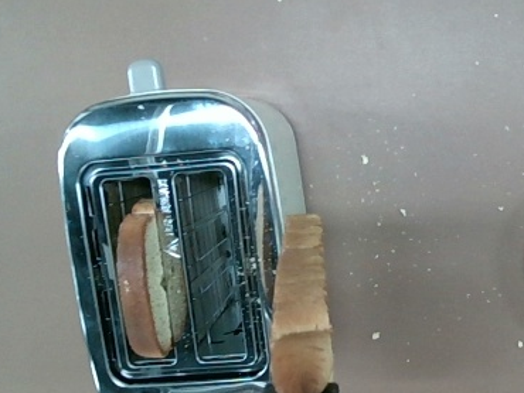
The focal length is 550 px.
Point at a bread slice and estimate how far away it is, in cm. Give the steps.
Location: (149, 272)
Opposite edges: (142, 200), (159, 357)
Size in pixels = √((159 - 142)² + (357 - 200)²) = 158 px
Physical size ≈ 10.7 cm
Distance = focal length × physical size / size in pixels = 550 × 10.7 / 158 = 37.2 cm
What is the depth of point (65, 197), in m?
0.380
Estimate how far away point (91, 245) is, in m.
0.383
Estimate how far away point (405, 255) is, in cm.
56.1
